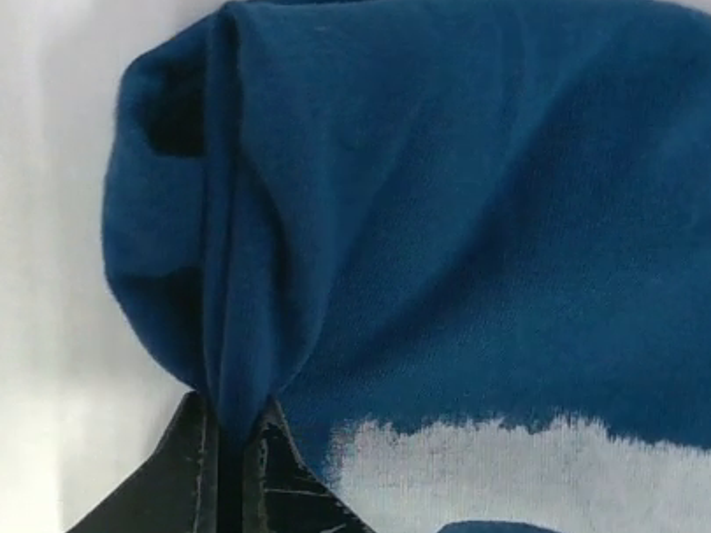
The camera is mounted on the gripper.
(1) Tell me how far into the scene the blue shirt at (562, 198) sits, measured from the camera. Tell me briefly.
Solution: The blue shirt at (562, 198) appears at a camera distance of 15.0 centimeters.
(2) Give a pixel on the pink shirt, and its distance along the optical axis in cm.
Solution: I'd need a view that shows the pink shirt, and this one doesn't.
